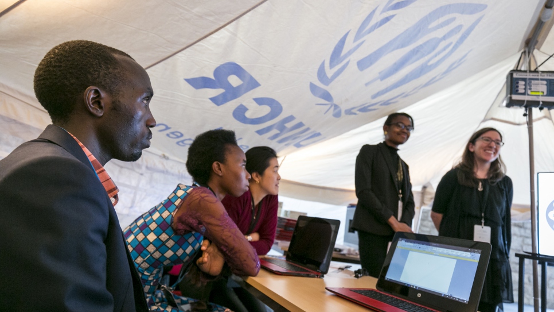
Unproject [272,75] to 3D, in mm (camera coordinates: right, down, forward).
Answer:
(-32, -524, 2561)

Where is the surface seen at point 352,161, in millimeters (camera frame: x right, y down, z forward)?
(941, 71, 4852)

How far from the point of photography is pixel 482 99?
14.7 ft

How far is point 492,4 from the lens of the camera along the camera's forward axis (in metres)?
2.78

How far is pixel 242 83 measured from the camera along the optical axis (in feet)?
8.37

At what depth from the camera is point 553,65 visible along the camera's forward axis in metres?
3.80

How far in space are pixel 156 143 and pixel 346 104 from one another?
1571mm

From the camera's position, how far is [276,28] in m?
2.16

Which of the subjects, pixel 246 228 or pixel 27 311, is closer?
pixel 27 311

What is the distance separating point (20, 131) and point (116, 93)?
1.71 meters

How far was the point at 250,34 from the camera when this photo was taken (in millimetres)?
2154

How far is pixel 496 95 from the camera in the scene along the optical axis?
4.51 m

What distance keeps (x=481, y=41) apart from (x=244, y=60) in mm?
2169

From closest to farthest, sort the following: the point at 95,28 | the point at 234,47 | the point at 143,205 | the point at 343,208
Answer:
1. the point at 95,28
2. the point at 234,47
3. the point at 143,205
4. the point at 343,208

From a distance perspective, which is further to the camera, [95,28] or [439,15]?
[439,15]

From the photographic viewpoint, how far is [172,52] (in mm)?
2109

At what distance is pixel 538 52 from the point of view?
379cm

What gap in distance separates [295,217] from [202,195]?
2511 mm

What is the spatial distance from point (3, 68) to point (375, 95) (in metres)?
2.60

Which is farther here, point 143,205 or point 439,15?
point 143,205

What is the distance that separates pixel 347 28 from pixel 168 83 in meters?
1.13

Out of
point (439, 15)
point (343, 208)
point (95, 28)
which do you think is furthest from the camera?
point (343, 208)

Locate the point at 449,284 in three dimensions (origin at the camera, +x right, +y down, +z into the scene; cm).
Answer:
(55, 41, 126)
